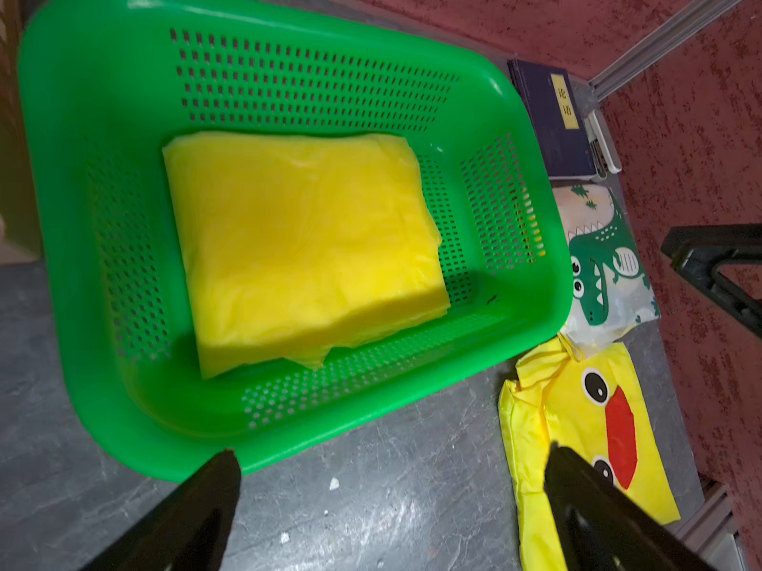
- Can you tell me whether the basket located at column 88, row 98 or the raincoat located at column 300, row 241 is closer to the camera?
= basket
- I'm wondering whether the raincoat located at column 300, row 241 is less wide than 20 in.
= Yes
